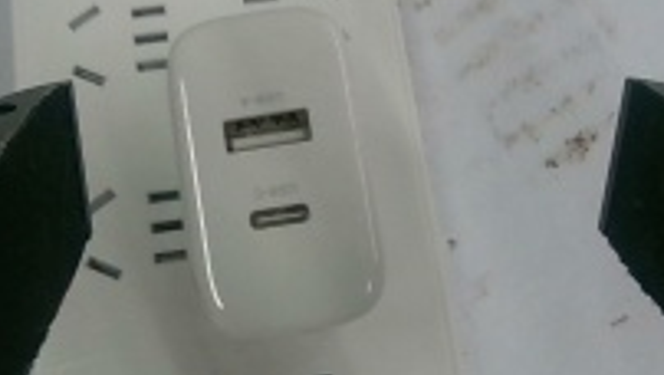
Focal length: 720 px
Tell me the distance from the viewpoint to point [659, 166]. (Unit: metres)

About 0.100 m.

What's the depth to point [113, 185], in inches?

5.9 in.

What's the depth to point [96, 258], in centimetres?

It's about 14.6 cm away.

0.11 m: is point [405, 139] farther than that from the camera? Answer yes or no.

yes

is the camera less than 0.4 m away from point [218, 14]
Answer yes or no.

yes

